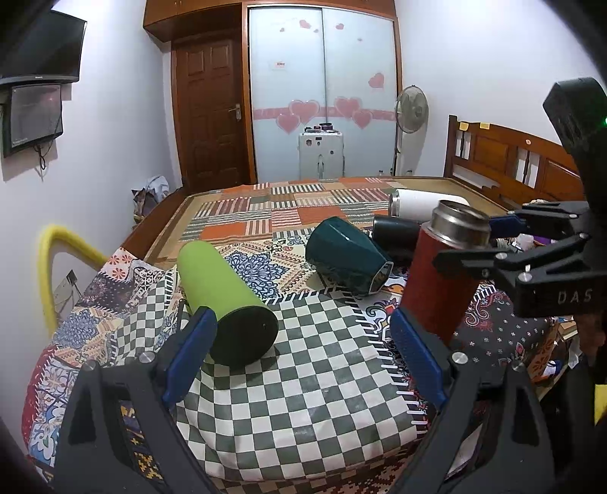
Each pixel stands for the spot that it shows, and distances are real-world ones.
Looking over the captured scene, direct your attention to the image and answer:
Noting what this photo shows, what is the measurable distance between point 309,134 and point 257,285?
5.536 ft

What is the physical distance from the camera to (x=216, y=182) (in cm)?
263.8

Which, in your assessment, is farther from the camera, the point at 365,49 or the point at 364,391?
the point at 365,49

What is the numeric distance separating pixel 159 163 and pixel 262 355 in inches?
100.81

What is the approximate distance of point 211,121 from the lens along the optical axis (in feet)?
7.418

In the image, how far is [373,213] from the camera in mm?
937

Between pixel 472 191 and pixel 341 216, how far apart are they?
1128 millimetres

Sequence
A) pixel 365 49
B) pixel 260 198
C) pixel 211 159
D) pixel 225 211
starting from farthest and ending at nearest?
pixel 211 159 > pixel 365 49 > pixel 260 198 > pixel 225 211

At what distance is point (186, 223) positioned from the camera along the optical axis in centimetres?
93.1

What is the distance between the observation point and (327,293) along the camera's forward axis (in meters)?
0.270

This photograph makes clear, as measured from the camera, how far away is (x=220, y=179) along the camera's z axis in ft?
8.623

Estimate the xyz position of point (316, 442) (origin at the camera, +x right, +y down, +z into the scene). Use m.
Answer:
(0.009, 0.139, 0.120)

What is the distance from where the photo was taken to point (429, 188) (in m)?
1.285

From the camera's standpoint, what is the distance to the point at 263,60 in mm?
1596

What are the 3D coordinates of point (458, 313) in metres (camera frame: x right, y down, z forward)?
(0.115, 0.051, 0.141)

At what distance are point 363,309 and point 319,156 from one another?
5.609 ft

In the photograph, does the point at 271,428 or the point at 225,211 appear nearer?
the point at 271,428
